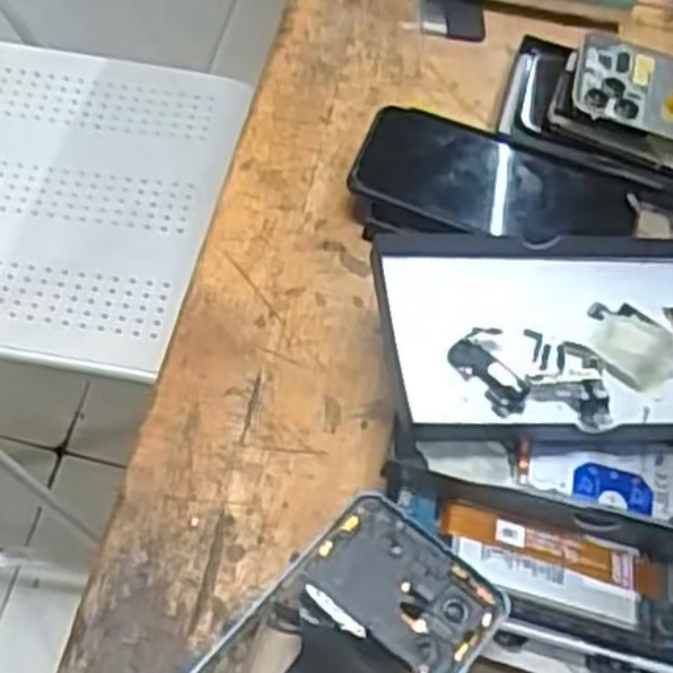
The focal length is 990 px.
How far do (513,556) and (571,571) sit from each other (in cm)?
2.5

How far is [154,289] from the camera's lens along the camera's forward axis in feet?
2.667

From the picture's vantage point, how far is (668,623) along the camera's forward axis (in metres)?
0.421

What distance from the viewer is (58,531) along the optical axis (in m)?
1.079

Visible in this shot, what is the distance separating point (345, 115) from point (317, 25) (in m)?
0.073

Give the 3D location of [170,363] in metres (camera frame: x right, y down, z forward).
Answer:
(-0.079, 0.013, 0.465)

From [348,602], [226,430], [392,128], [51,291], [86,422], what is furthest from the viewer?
[86,422]

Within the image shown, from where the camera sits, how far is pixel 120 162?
0.883 metres

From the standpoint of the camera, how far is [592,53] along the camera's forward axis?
577 mm

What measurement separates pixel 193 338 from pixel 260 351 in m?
0.033

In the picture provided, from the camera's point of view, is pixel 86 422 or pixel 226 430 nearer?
pixel 226 430

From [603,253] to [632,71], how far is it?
0.461 feet

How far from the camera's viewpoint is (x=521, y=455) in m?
0.438

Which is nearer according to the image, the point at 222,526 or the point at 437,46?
the point at 222,526

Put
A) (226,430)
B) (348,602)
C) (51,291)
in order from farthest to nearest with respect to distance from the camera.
(51,291)
(226,430)
(348,602)

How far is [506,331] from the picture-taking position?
0.458 metres

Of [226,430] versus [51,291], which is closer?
[226,430]

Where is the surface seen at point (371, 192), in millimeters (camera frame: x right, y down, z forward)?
(18, -75, 518)

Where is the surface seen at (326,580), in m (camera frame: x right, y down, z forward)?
(-0.004, 0.099, 0.405)

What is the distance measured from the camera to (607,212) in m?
0.538

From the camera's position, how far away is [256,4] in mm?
1676

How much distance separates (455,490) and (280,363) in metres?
0.104

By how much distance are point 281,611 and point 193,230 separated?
49.9 centimetres
